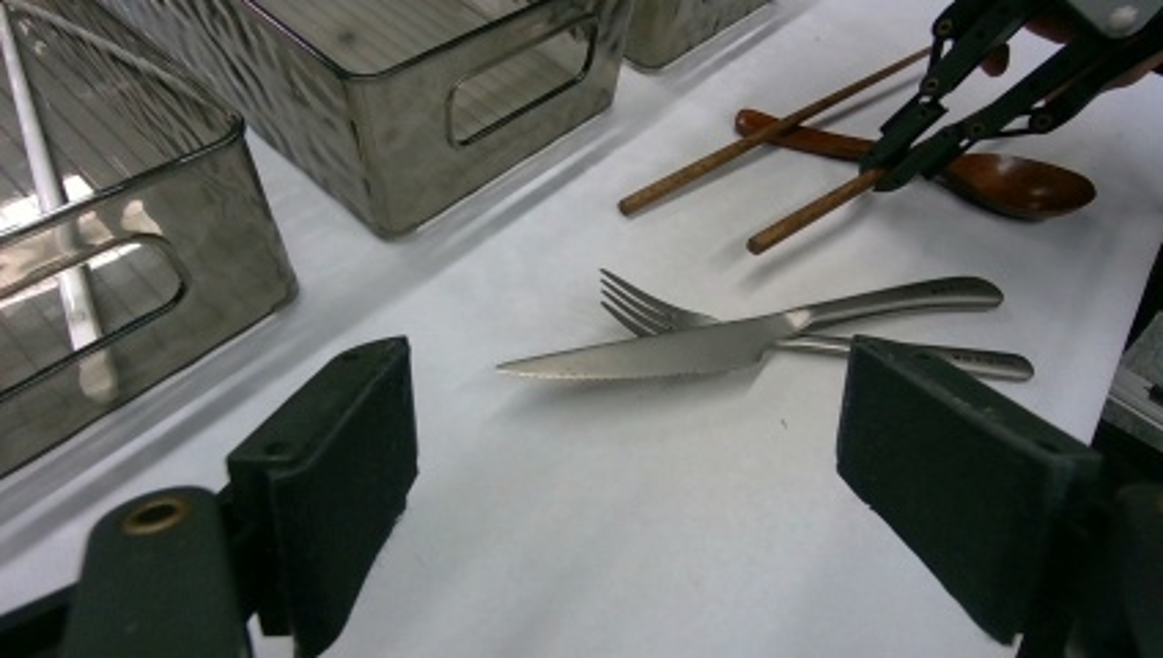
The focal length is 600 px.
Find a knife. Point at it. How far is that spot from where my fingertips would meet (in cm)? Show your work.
Where the fingertips would meet: at (631, 369), depth ≈ 11.4 cm
Knife: at (717, 349), depth ≈ 22.4 cm
Forward = object depth - fingertip depth = 22.4 - 11.4 = 11.0 cm
Right of the fingertips ≈ 4.2 cm
Down from the fingertips ≈ 0.0 cm
Distance = sqrt(forward^2 + right^2 + down^2) = sqrt(11.0^2 + 4.2^2 + 0.0^2) = 11.8 cm
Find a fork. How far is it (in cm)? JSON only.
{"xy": [648, 316], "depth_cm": 23.3}
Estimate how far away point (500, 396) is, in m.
0.214
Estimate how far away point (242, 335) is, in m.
0.213
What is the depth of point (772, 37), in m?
0.377
